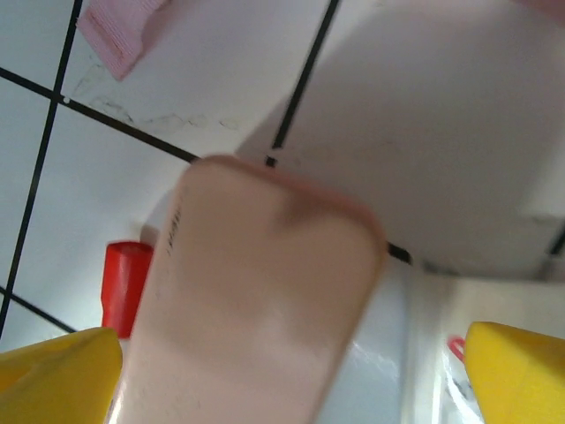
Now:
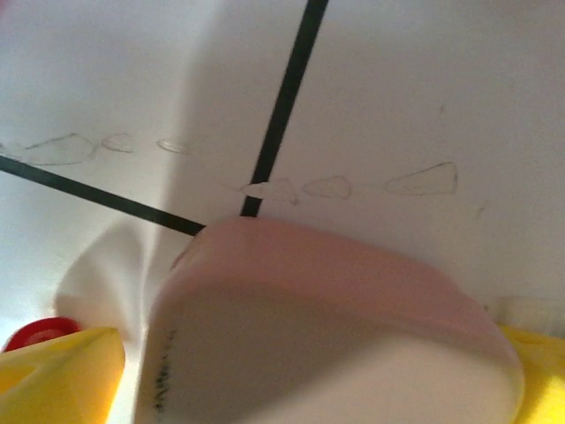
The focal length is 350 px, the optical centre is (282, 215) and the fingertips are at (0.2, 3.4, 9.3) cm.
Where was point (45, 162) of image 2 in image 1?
[153, 130]
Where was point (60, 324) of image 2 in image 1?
[142, 246]
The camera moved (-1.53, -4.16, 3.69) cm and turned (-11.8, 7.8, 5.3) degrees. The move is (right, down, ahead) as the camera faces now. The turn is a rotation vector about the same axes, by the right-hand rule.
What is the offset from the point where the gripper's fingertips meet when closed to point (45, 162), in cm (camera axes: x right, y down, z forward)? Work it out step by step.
In image 1: (153, 130)
Lens distortion: small
Without the rotation = (153, 130) rotated by (11.8, -7.8, -5.3) degrees = (71, 57)
Disparity in y = 57 - 162 = -105 px
Pixels from centre = 57 - 215 = -158 px
Depth = (focal length · move down - pixels from centre · move ahead) / disparity = (350 · (-4.16) - (-158) · 3.69) / (-105) = (-1456 - (-583.02)) / (-105) = -872.98 / (-105) = 8.3 cm
Right of the camera = (x - centre x) · depth / focal length = (45 - 282) · 8.3 / 350 = -5.6 cm
Down from the camera = (y - centre y) · depth / focal length = (162 - 215) · 8.3 / 350 = -1.3 cm
From the fingertips = (right, down, depth) - fingertips = (-5.6, -1.3, 8.3) - (0.2, 3.4, 9.3) = (-5.8, -4.7, -1.0) cm
Between the fingers? no
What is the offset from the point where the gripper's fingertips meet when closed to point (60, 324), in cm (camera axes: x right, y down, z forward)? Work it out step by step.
In image 1: (142, 246)
Lens distortion: small
Without the rotation = (142, 246) rotated by (11.8, -7.8, -5.3) degrees = (84, 189)
Disparity in y = 189 - 324 = -135 px
Pixels from centre = 189 - 215 = -26 px
Depth = (focal length · move down - pixels from centre · move ahead) / disparity = (350 · (-4.16) - (-26) · 3.69) / (-135) = (-1456 - (-95.94)) / (-135) = -1360.06 / (-135) = 10.1 cm
Right of the camera = (x - centre x) · depth / focal length = (60 - 282) · 10.1 / 350 = -6.4 cm
Down from the camera = (y - centre y) · depth / focal length = (324 - 215) · 10.1 / 350 = 3.1 cm
From the fingertips = (right, down, depth) - fingertips = (-6.4, 3.1, 10.1) - (0.2, 3.4, 9.3) = (-6.6, -0.3, 0.8) cm
Between the fingers? no
